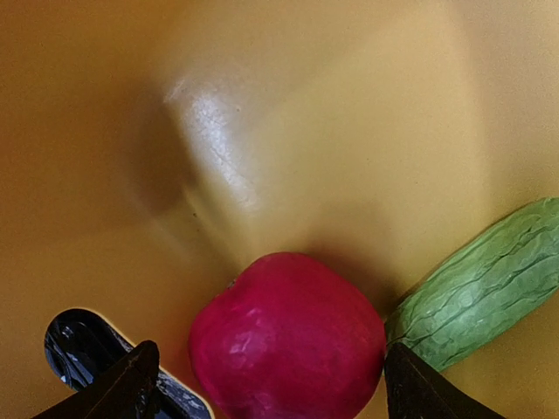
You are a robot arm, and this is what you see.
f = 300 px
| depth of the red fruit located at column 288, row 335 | 3.5 in |
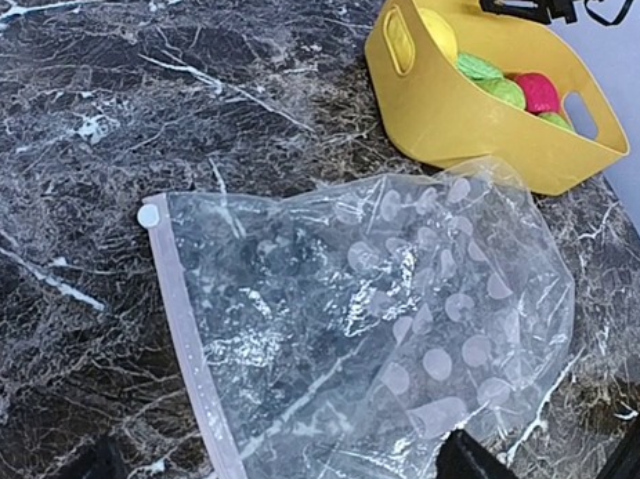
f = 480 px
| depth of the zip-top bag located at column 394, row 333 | 14.0 in |
